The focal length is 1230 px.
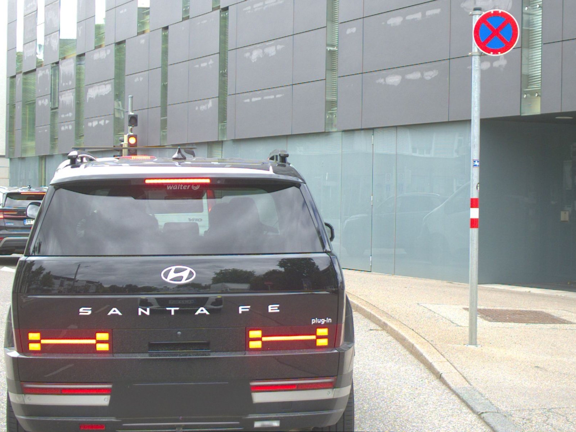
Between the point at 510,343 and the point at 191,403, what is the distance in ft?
20.8

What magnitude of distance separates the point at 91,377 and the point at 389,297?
10.9 meters

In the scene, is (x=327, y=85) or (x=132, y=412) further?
(x=327, y=85)

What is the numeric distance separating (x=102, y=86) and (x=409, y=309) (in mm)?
26325

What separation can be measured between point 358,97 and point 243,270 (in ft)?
61.7

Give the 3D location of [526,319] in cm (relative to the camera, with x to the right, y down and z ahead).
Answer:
(274, 118, 1422)

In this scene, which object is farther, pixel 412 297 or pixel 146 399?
pixel 412 297

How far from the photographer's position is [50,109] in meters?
45.2

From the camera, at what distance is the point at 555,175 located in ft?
70.2

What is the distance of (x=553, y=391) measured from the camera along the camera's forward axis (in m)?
9.17

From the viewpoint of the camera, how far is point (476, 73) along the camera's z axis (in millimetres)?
20773

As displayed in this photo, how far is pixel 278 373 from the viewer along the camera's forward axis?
6.06 m

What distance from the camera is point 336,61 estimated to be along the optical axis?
82.6 feet

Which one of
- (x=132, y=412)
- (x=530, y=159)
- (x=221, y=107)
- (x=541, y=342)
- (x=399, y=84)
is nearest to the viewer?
(x=132, y=412)

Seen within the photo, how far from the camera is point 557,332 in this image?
13.0m

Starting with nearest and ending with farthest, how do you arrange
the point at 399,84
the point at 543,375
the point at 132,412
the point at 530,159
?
the point at 132,412 < the point at 543,375 < the point at 530,159 < the point at 399,84

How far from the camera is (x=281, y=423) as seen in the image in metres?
5.99

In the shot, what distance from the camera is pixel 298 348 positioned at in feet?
19.9

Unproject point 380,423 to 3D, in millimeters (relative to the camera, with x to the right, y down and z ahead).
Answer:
(619, 1374, 8251)

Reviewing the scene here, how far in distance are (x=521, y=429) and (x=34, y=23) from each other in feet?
136

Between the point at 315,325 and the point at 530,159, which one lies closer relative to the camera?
the point at 315,325

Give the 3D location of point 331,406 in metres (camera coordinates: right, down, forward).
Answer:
(0.21, 0.92, 6.00)

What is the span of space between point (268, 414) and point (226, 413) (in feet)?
0.82
